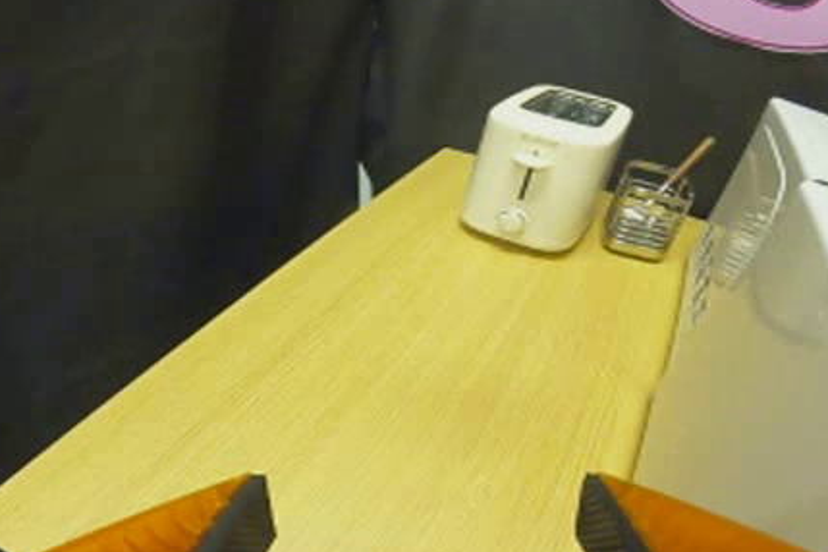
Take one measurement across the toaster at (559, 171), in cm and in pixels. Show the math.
Real span ≈ 12.9 cm
Endpoints: (479, 145), (605, 187)
Span in pixels = sqrt((605 - 479)^2 + (187 - 145)^2) = 133 px
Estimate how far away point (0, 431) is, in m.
0.476
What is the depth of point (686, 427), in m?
0.326
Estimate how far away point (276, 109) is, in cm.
66.0
